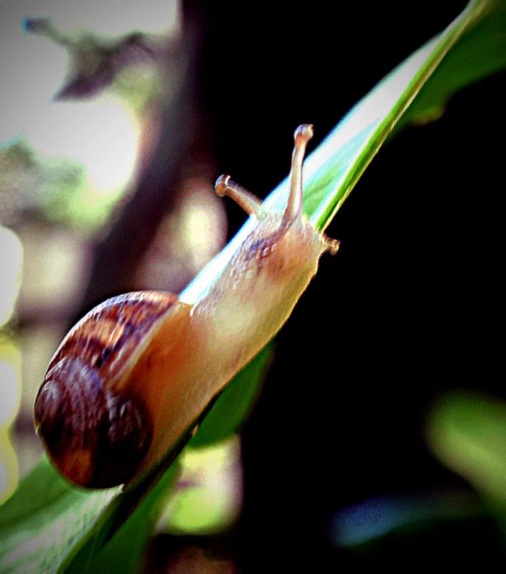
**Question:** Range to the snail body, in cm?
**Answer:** 8.6 cm

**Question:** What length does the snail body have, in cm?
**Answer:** 4.8 cm

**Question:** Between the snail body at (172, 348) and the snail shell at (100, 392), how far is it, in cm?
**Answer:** 1.1 cm

